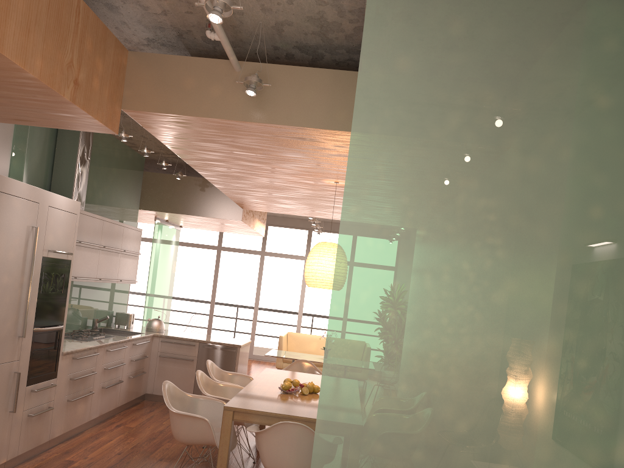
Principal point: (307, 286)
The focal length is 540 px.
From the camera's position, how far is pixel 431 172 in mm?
2441

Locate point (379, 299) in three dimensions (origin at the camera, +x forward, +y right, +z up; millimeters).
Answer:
(2449, 324, -60)

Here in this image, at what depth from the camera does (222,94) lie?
3.59m

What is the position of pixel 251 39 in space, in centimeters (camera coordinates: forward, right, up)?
(370, -38, 170)

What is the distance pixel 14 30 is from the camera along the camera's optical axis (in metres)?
2.48

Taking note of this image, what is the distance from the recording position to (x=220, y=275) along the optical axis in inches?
487

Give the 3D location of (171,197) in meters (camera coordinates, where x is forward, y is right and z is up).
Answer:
(7.97, -2.02, 1.32)

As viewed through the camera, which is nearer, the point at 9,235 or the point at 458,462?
the point at 458,462

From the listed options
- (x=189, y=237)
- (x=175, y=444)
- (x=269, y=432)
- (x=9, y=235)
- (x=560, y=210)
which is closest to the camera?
(x=560, y=210)

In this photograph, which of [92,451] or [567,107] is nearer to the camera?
[567,107]

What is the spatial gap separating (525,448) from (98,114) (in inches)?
120

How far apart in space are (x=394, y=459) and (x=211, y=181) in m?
4.28

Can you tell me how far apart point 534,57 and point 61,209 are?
12.7ft

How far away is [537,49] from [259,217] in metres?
7.17

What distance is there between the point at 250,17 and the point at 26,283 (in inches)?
104

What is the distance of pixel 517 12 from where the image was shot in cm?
242

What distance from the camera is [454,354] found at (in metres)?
2.42

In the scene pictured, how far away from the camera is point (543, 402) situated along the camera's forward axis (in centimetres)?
239

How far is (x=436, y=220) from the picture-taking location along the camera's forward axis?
2.44 metres

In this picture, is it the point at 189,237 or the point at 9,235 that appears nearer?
the point at 9,235

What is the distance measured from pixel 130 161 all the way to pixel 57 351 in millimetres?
3540

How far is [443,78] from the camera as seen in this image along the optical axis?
2.44 metres

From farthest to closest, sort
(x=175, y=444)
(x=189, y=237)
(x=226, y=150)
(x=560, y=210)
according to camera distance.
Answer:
1. (x=189, y=237)
2. (x=175, y=444)
3. (x=226, y=150)
4. (x=560, y=210)
